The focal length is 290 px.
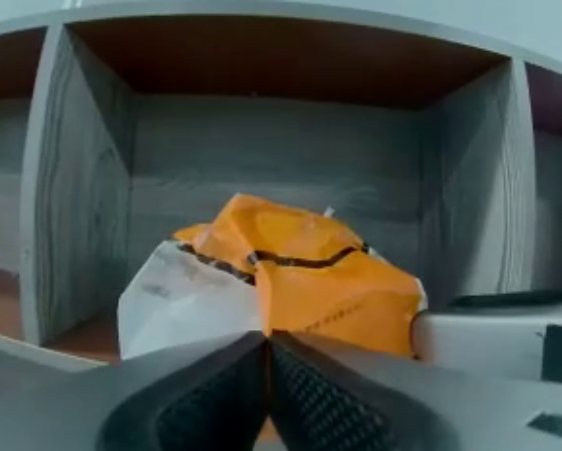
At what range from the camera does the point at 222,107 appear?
26.8 centimetres

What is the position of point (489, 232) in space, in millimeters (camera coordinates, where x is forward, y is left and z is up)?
(195, -154, -9)

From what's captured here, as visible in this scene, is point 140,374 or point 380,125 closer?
point 140,374

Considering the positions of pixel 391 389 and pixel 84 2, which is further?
pixel 84 2

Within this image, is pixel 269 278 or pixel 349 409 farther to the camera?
pixel 269 278

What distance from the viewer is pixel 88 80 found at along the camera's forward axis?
0.171 m

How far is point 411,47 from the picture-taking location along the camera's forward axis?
161mm

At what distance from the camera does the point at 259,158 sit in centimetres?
27.6

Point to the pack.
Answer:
(308,278)

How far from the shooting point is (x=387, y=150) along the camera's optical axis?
28.3cm

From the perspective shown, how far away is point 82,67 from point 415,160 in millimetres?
308

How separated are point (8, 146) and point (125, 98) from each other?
6.82 inches

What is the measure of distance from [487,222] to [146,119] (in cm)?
31.4

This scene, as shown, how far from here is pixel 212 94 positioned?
262 millimetres

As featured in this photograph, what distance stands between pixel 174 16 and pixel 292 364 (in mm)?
184

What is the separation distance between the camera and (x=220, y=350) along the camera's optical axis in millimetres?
102

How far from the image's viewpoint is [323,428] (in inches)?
3.21

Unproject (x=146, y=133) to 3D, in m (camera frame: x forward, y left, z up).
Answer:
(0.265, 0.134, 0.090)
